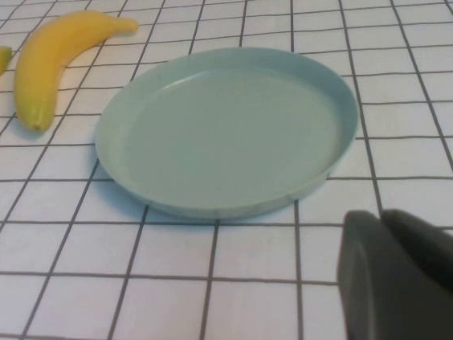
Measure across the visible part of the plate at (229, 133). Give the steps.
Physical size ≈ 18.7 cm
Edge pixels: (96, 149), (358, 117)
Size in the image = √((358 - 96)² + (149 - 117)²) = 264 px
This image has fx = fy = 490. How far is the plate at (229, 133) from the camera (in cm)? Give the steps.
Depth = focal length · physical size / size in the image = 490 · 18.7 / 264 = 34.7 cm
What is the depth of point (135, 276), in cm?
28.3
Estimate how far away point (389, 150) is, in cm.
33.4
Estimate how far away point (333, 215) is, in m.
0.30
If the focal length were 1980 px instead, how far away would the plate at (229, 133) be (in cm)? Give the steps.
Depth = focal length · physical size / size in the image = 1980 · 18.7 / 264 = 140.2 cm
